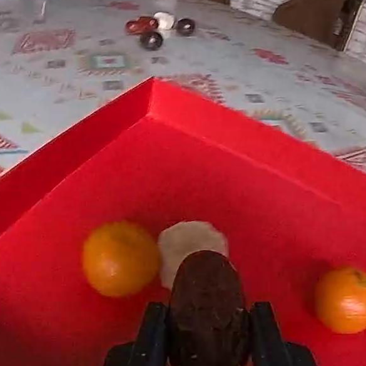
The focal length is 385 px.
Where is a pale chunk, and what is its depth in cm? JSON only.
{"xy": [193, 236], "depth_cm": 18.3}
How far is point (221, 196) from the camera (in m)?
0.25
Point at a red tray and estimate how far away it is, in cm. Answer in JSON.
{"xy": [62, 161], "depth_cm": 21.1}
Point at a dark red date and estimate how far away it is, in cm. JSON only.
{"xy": [209, 317], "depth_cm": 10.4}
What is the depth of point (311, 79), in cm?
47.8
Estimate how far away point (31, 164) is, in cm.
18.4
